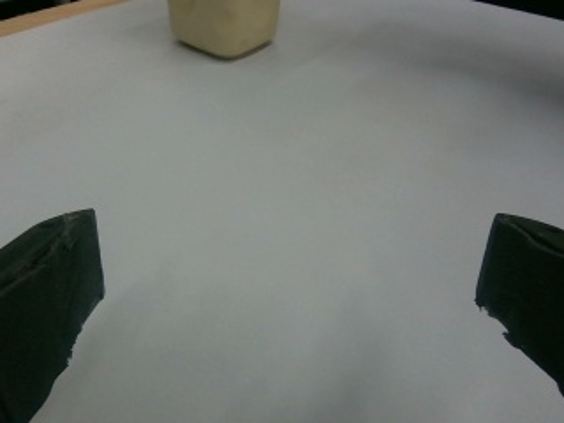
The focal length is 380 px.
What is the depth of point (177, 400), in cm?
14.1
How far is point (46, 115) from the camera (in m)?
0.267
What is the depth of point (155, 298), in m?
0.170
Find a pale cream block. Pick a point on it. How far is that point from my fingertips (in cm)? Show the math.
Where the fingertips would meet: pixel (286, 237), depth ≈ 11.4 cm
Pale cream block: pixel (226, 27), depth ≈ 31.6 cm
Forward = object depth - fingertip depth = 31.6 - 11.4 = 20.2 cm
Right of the fingertips ≈ -3.2 cm
Down from the fingertips ≈ -16.1 cm
Straight-line distance = √(forward² + right² + down²) = √(20.2² + (-3.2)² + (-16.1)²) = 26.0 cm
